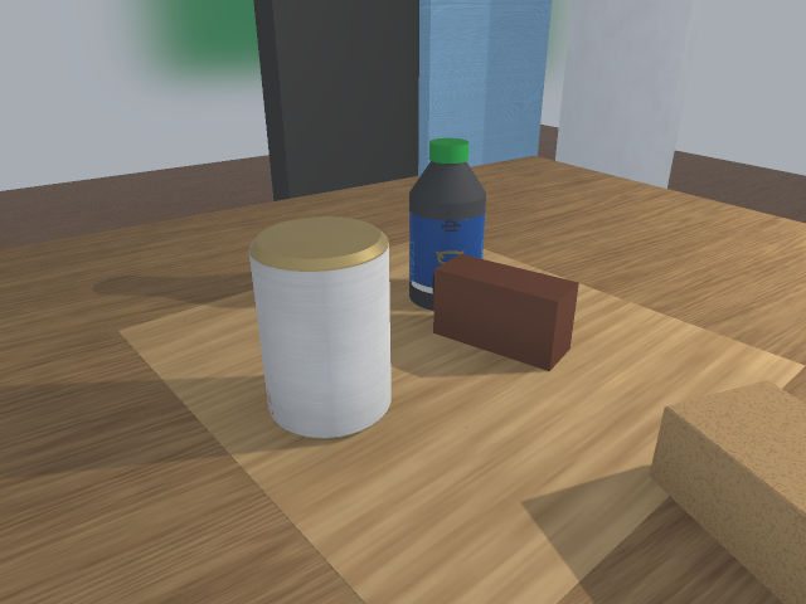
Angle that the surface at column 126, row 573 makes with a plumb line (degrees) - 90°
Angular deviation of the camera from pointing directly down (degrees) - 64°
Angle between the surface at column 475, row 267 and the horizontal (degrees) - 0°
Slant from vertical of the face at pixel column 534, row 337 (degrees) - 0°
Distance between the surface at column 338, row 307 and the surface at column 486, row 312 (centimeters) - 14.6cm
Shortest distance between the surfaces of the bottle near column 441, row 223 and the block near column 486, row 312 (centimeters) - 0.7cm
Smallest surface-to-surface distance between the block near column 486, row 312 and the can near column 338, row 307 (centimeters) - 7.6cm
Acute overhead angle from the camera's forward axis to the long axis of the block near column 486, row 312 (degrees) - 54°
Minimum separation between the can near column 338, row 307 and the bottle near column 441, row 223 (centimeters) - 10.8cm
